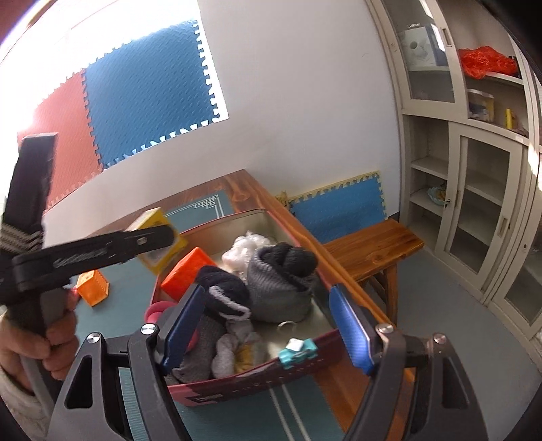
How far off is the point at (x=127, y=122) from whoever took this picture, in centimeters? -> 62.0 cm
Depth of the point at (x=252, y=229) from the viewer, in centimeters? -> 34.2 cm
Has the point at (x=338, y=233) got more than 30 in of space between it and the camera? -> yes
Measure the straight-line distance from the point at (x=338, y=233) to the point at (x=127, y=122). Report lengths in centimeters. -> 114.3 cm
